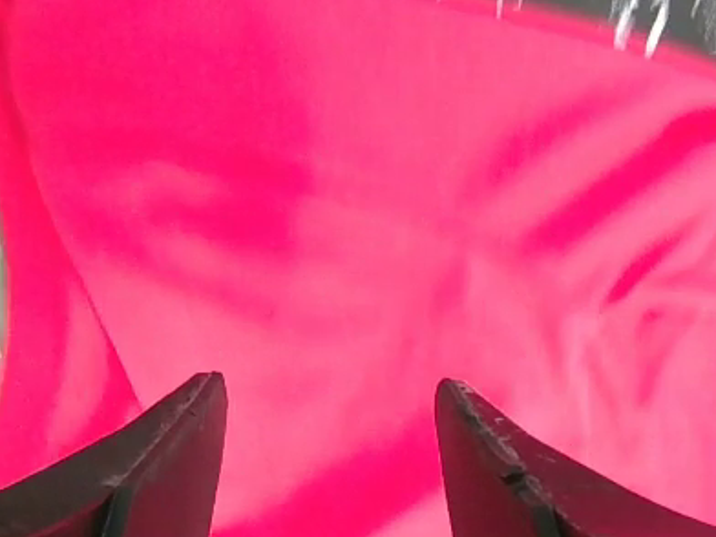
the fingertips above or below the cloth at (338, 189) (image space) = below
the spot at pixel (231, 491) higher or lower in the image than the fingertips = lower
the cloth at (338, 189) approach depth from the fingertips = 105 millimetres
